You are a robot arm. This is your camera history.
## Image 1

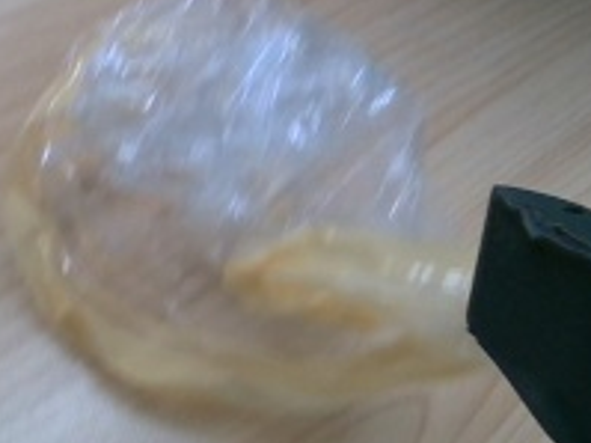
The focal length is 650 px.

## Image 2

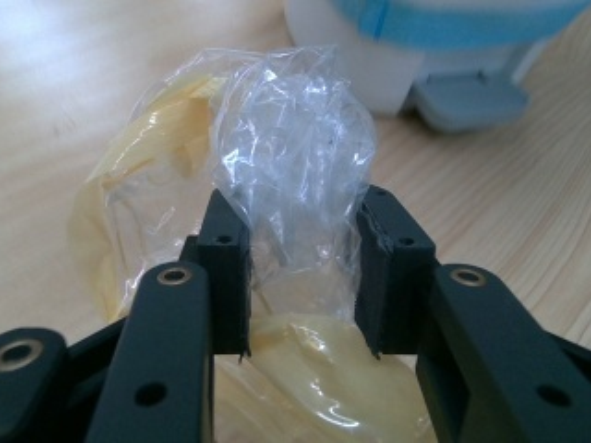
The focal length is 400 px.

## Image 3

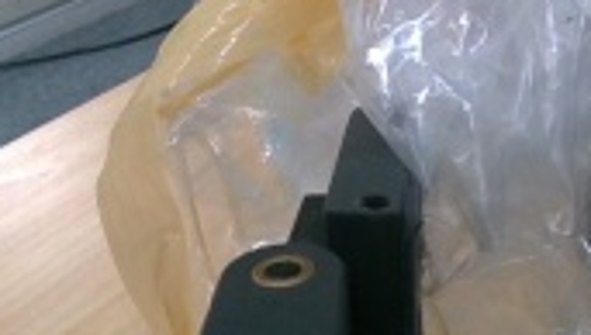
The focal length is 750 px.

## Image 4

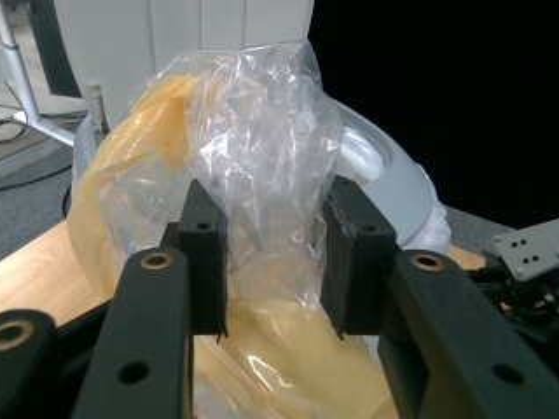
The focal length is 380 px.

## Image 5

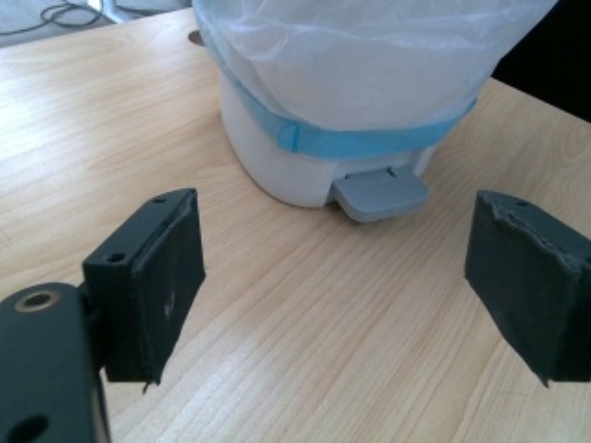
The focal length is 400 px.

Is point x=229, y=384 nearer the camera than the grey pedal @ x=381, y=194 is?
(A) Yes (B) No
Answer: A
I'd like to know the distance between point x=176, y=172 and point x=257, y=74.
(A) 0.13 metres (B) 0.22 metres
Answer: A
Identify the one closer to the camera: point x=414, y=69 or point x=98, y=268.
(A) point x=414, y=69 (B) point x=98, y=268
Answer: B
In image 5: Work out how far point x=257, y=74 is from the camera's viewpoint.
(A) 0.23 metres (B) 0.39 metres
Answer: A
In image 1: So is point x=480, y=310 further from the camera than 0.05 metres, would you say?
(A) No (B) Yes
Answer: B
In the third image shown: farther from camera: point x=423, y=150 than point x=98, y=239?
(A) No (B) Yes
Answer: A
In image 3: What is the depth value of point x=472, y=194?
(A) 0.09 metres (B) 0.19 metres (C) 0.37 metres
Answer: A
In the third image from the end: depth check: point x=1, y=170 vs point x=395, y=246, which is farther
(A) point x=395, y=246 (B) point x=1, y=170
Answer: B
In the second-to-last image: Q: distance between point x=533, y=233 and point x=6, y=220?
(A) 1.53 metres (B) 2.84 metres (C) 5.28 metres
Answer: A
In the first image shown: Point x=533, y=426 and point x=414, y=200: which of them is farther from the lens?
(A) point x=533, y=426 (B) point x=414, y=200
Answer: B
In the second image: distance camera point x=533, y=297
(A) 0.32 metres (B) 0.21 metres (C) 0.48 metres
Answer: B
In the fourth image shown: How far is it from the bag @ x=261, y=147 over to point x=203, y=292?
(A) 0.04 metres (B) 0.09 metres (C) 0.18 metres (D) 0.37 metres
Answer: A
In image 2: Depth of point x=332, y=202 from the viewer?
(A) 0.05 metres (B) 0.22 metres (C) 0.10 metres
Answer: C
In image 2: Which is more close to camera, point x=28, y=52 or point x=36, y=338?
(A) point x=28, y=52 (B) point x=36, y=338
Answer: B
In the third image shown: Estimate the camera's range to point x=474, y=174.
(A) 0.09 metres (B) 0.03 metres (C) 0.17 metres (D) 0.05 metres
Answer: A
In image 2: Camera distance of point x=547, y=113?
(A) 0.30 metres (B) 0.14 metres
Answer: A
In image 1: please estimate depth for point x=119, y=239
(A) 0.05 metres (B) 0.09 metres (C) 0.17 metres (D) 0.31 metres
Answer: C
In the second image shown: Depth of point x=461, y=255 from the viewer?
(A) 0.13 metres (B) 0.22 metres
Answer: B
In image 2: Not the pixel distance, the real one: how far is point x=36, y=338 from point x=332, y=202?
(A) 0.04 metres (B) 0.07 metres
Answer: B
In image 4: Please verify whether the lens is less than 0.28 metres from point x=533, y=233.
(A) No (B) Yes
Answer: A
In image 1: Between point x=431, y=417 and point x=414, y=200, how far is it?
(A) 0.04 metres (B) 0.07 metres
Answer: B
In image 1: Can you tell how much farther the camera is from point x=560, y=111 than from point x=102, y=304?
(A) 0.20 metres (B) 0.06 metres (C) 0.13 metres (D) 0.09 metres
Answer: D
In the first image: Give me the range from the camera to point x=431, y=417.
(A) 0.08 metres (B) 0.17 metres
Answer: B
